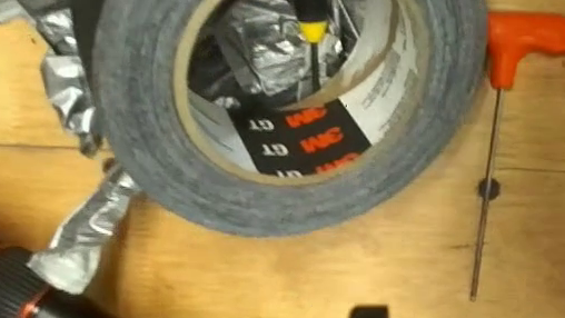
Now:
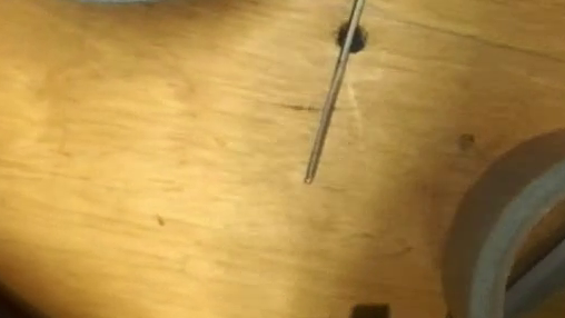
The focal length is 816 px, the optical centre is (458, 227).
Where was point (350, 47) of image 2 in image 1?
[489, 197]
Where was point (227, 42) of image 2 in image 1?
[399, 209]
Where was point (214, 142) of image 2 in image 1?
[401, 282]
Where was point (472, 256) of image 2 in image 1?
out of view
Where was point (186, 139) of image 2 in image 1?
[381, 282]
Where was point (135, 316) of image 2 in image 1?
out of view
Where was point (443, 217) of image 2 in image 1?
out of view
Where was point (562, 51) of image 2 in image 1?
out of view
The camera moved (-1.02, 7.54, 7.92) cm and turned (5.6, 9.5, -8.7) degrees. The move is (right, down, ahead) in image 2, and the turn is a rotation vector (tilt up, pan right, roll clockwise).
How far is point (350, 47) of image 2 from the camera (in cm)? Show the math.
Same point in image 1: (489, 197)
Lens distortion: small
Corrected for the turn = (489, 197) rotated by (-5.6, -9.5, 8.7) degrees = (352, 272)
Disparity in y = 272 - 47 = 225 px
Pixels from centre = 272 - 227 = 45 px
Depth = (focal length * move down - pixels from centre * move ahead) / disparity = (816 * 7.54 - 45 * 7.92) / 225 = (6152.64 - 356.4) / 225 = 5796.24 / 225 = 25.8 cm
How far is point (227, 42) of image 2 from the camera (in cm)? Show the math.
Same point in image 1: (399, 209)
Lens distortion: small
Corrected for the turn = (399, 209) rotated by (-5.6, -9.5, 8.7) degrees = (258, 270)
Disparity in y = 270 - 42 = 228 px
Pixels from centre = 270 - 227 = 43 px
Depth = (focal length * move down - pixels from centre * move ahead) / disparity = (816 * 7.54 - 43 * 7.92) / 228 = (6152.64 - 340.56) / 228 = 5812.08 / 228 = 25.5 cm
